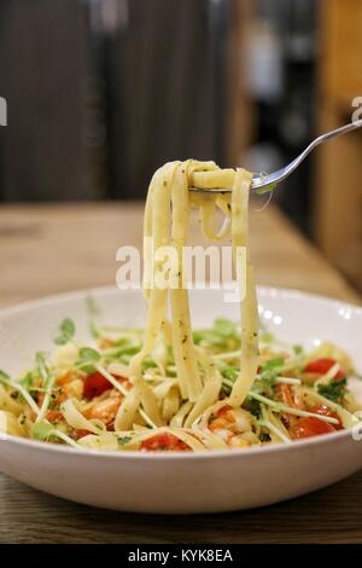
### I need the actual distance from the red tomato piece located at (315, 423) to the green sprout leaf located at (42, 367), not the on-screen one. (Unit: m)
roughly 0.176 m

### How long do you think the red tomato piece located at (315, 423) is? (Unit: m)
roughly 0.027 m

### Estimate the physical length of the green sprout leaf located at (42, 367) from the picture. (Unit: m)
roughly 0.022 m

